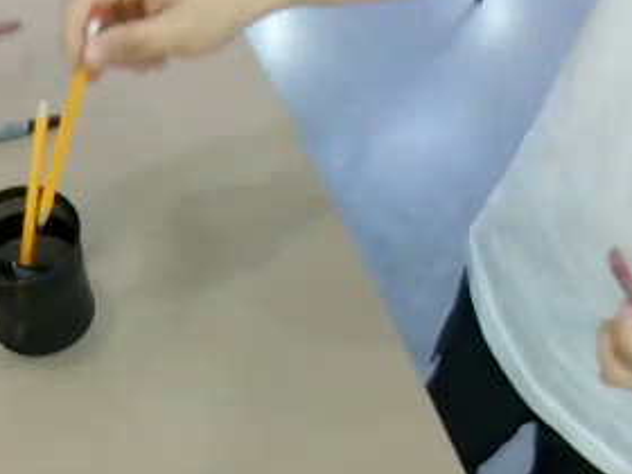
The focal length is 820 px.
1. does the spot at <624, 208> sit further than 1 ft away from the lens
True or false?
True
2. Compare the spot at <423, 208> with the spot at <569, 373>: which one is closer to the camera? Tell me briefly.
Should be the spot at <569, 373>.
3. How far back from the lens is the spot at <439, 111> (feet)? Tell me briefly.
Maybe 7.2 ft.
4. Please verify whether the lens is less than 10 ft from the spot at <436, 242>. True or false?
True
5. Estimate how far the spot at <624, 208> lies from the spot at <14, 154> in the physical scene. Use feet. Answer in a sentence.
They're about 1.6 ft apart.
